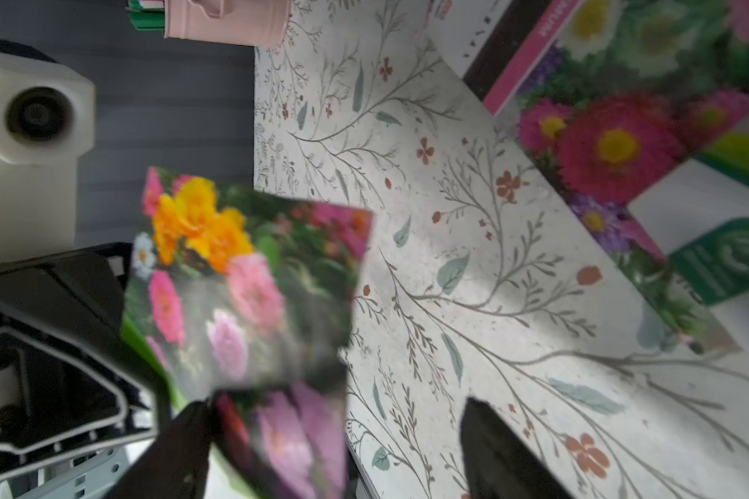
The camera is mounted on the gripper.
My fingers need to get to the hollyhock packet at (244, 260). Left or right, up or down, forward or back, by how much each? [centimeters] Just the number. Count left and down and forward as positive.
Answer: (2, -5, 0)
